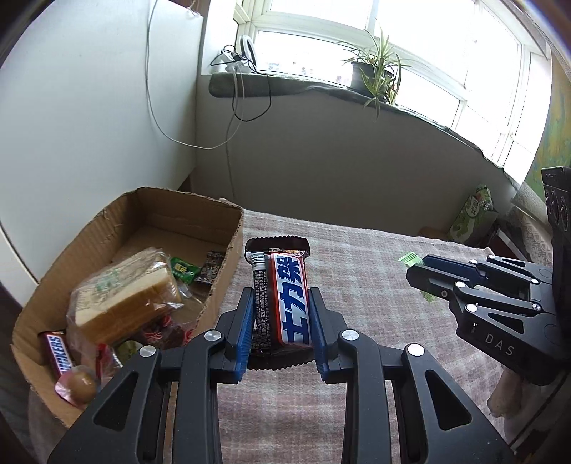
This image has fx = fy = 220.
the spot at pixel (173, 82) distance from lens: 378 mm
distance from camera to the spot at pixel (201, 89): 513 mm
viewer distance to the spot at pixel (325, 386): 163 mm
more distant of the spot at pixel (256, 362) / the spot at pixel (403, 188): The spot at pixel (403, 188)
